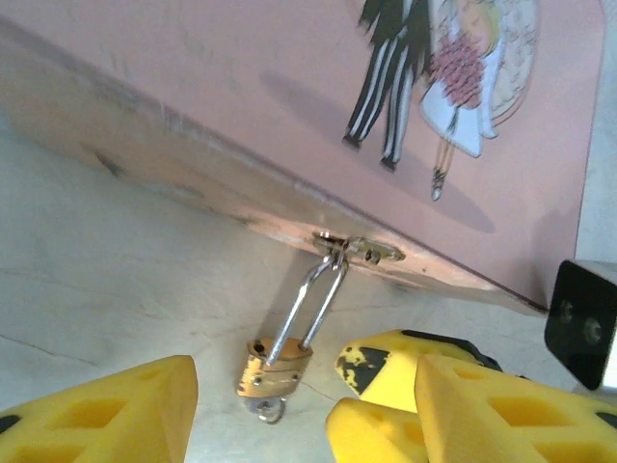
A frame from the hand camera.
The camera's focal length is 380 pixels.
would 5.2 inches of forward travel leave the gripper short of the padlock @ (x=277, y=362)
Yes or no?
No
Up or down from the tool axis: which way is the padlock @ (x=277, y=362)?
Down
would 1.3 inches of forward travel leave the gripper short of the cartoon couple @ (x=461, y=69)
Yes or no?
Yes
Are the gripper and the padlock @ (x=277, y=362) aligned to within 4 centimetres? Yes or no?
No
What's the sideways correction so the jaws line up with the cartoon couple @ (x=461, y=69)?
5.5 centimetres right
